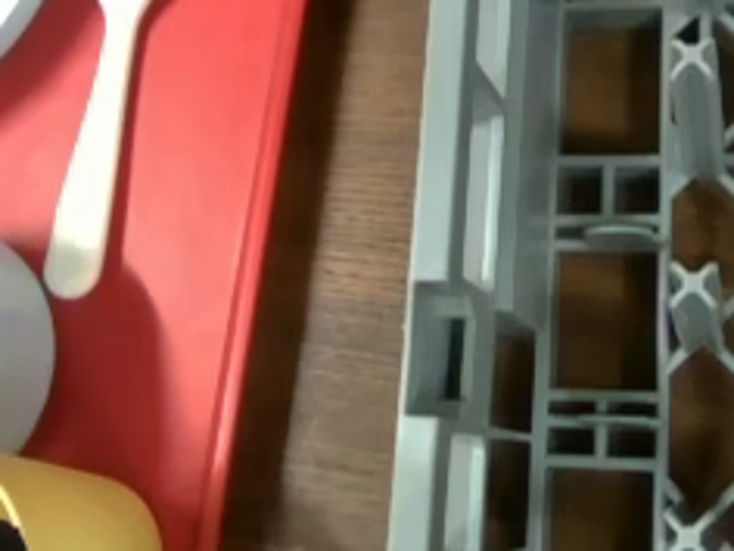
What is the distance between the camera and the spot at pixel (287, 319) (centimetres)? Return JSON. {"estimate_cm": 34.3}
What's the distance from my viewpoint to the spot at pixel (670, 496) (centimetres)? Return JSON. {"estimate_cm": 27.5}
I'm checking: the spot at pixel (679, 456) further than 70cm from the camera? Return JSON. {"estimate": false}
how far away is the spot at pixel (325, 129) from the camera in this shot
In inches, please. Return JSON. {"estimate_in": 13.9}
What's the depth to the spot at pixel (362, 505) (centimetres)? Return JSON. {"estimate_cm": 32.1}
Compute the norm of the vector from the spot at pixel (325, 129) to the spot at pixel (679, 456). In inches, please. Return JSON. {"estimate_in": 6.3}
